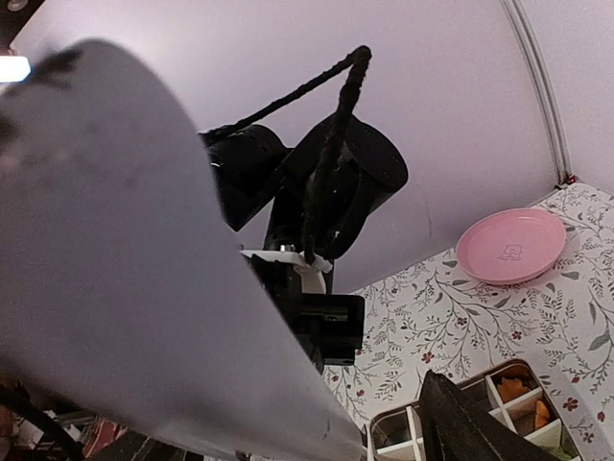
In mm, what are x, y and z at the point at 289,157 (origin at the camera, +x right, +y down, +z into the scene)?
(-13, -49, 221)

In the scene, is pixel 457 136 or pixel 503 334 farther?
pixel 457 136

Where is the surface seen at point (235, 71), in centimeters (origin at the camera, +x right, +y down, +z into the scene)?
(-13.3, -28.8, 54.5)

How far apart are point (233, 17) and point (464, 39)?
1.445 feet

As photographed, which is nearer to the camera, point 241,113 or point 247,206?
point 247,206

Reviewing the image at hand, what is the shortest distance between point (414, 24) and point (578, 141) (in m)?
0.411

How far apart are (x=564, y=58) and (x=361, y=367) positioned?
658 millimetres

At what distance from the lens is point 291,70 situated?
21.46 inches

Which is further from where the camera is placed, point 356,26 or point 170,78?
point 170,78

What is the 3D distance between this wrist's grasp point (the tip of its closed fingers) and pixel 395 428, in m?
0.289

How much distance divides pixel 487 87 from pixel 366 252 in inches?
16.77

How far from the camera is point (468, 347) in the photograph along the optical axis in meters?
0.382

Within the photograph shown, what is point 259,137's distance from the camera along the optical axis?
0.267 metres

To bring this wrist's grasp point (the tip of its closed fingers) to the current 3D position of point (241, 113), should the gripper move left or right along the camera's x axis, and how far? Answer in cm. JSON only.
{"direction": "left", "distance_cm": 12.6}

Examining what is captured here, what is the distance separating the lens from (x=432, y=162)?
1.976ft

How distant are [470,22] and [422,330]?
1.882 feet

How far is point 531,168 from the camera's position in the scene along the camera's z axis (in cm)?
59.5

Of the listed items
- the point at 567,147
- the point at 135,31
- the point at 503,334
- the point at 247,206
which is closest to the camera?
the point at 247,206

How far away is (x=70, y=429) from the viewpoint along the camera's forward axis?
1.968 feet

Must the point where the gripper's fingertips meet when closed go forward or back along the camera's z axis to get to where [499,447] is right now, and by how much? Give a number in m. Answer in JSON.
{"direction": "back", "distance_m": 0.042}

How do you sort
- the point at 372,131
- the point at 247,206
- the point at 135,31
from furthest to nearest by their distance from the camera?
1. the point at 135,31
2. the point at 247,206
3. the point at 372,131

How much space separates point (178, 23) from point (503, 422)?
765 mm

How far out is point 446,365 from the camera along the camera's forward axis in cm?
37.6

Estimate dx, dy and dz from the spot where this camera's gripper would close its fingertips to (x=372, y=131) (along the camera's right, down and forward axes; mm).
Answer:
(44, -120, 126)

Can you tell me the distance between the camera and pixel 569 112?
0.485m

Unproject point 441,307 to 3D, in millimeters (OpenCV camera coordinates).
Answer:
(210, 125, 474)

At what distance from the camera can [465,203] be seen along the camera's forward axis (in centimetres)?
62.9
